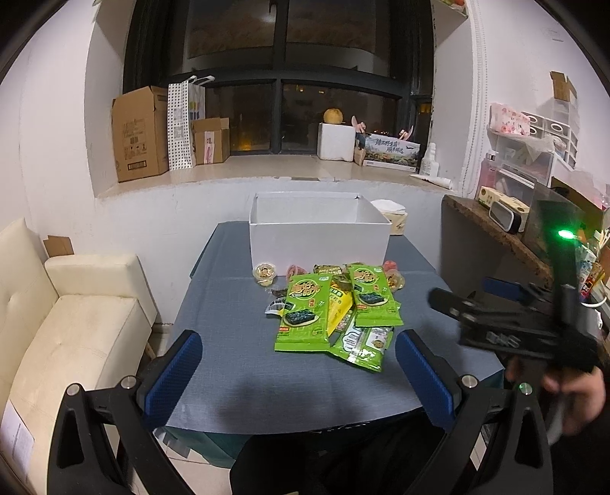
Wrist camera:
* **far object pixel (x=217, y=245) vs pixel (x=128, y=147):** Pixel (x=128, y=147)
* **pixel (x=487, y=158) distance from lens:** 0.679 m
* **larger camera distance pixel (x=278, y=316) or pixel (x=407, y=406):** Pixel (x=278, y=316)
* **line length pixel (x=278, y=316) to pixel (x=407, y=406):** 0.257 m
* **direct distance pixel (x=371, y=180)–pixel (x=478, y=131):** 0.555 m
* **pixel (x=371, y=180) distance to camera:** 0.746 m
